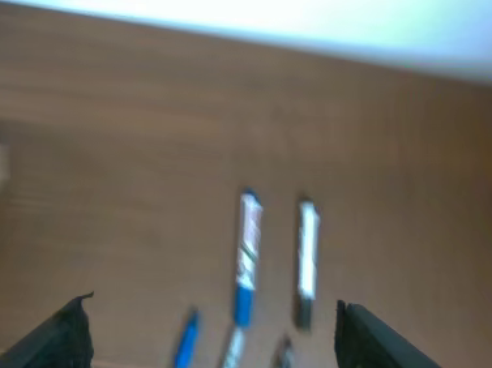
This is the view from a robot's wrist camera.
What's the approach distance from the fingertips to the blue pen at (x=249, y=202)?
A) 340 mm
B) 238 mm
A
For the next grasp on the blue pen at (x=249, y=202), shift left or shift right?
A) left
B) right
B
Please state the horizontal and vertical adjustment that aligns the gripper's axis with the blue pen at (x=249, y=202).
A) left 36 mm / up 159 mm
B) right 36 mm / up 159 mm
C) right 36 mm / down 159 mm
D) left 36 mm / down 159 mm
C
